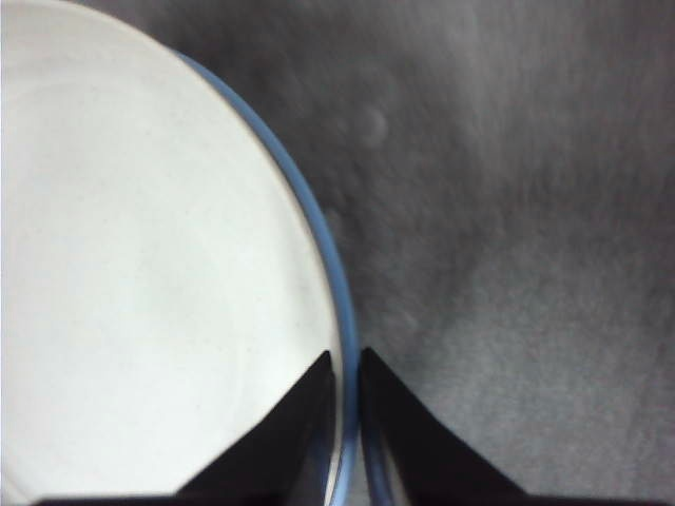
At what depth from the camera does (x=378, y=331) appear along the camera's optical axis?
0.619 feet

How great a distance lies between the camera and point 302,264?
5.59 inches

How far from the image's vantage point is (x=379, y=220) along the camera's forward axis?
0.19 m

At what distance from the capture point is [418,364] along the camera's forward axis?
184 millimetres

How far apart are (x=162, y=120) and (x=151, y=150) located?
1.1 centimetres

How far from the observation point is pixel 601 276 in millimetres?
166

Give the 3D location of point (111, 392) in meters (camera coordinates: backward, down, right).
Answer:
(-0.172, 0.051, -0.084)

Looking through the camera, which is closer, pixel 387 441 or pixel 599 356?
pixel 387 441

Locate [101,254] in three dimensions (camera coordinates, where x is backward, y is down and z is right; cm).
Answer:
(-16.8, 0.1, -8.6)

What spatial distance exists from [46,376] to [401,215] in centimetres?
14.8

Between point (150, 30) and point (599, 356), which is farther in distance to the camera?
point (150, 30)

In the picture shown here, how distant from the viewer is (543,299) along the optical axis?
0.17m

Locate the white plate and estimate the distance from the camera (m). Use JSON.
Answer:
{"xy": [138, 265], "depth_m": 0.165}

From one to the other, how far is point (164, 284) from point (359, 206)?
80 millimetres

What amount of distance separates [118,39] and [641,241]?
17.6 cm

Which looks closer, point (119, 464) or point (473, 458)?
point (473, 458)

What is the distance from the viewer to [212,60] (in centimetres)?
22.1

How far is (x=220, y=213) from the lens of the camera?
0.15 m
